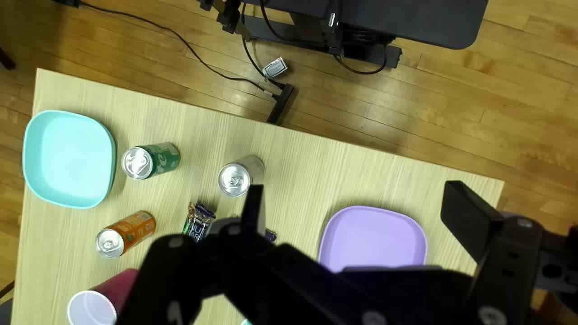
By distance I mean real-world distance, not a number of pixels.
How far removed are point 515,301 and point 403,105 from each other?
133.5 cm

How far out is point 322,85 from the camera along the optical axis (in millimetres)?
1348

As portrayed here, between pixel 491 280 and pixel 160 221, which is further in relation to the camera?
pixel 160 221

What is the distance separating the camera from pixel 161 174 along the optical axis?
0.647 m

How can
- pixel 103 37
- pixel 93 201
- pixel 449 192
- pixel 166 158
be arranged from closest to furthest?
pixel 449 192, pixel 166 158, pixel 93 201, pixel 103 37

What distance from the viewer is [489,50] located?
125.8 centimetres

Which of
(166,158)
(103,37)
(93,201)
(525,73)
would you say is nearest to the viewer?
(166,158)

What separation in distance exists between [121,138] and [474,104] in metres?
1.238

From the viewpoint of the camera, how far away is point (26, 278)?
2.347 feet

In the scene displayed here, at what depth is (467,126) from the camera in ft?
4.280

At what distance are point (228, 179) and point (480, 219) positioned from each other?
1.436ft

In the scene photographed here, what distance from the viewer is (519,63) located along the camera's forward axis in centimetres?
125.2

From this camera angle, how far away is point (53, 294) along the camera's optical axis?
712mm

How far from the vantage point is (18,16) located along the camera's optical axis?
1440 millimetres

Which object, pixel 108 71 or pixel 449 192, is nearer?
pixel 449 192

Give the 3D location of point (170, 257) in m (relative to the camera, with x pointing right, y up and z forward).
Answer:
(-0.037, -0.029, 0.101)

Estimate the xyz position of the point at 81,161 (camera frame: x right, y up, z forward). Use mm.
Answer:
(-416, 2, 659)

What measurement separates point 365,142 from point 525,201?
675 millimetres

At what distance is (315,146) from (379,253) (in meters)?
0.233

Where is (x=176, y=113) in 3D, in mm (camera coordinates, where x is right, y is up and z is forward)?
(-216, 94, 626)

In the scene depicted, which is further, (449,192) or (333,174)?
(333,174)

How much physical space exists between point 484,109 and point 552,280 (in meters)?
1.370

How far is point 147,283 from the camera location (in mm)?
91
